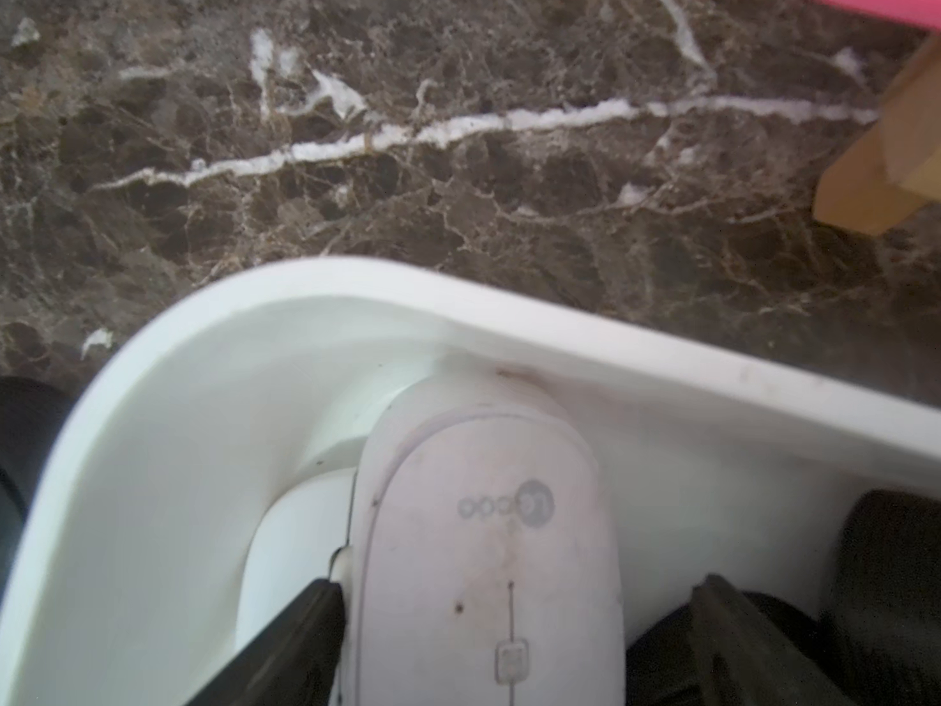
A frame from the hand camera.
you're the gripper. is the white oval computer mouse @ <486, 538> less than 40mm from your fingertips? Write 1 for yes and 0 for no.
1

